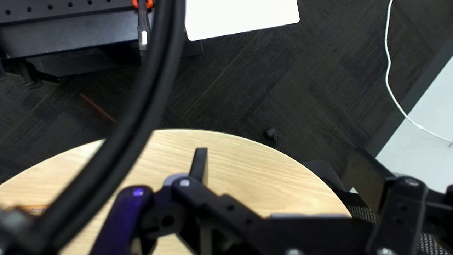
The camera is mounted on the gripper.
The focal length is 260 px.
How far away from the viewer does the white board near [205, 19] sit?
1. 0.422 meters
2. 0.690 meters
1
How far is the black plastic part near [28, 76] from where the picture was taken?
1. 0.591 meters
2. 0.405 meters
2
